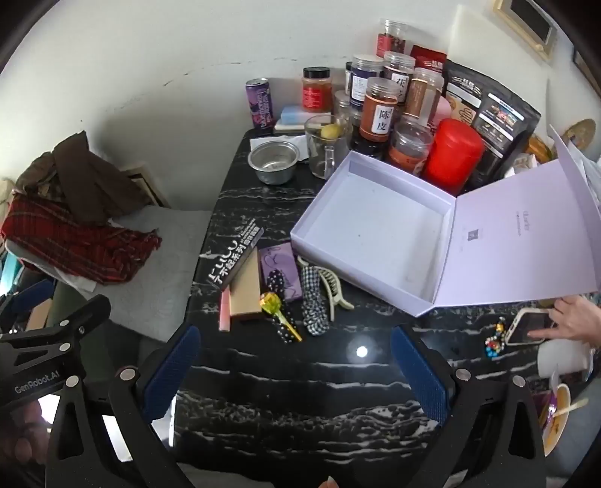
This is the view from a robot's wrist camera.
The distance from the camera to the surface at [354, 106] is fifteen inches.
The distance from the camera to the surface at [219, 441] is nine inches.
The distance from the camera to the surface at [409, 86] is twelve inches.
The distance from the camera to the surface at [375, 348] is twelve inches.
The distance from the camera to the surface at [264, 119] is twenty inches.
